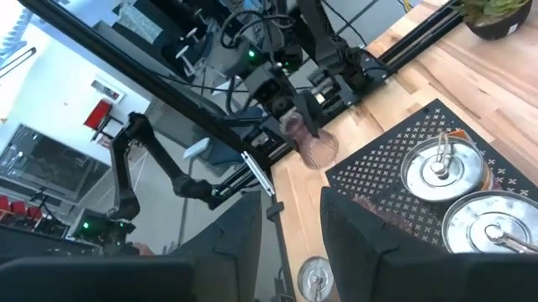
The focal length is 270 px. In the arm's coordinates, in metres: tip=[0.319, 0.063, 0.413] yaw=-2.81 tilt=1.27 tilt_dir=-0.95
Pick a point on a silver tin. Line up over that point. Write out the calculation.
Silver tin: at (438, 184)
Going straight down, the gripper lands: below the image
Error right in the image ≈ 0.035 m
Error up in the image ≈ 0.110 m
Image right, in the arm's axes = (cos(yaw), sin(yaw)) = (cos(-2.81), sin(-2.81)) = (-0.946, -0.326)
Image up, in the arm's axes = (-sin(yaw), cos(yaw)) = (0.326, -0.946)
Move = error right × image right + error up × image up = 0.035 × (-0.946, -0.326) + 0.110 × (0.326, -0.946) = (0.003, -0.115) m
Goal = tip + move = (0.319, 0.063) + (0.003, -0.115) = (0.322, -0.052) m
Distance to move = √(0.003² + (-0.115)²) = 0.115 m
Lined up before the move (within 0.02 m)? 0.115 ≥ 0.02, so no
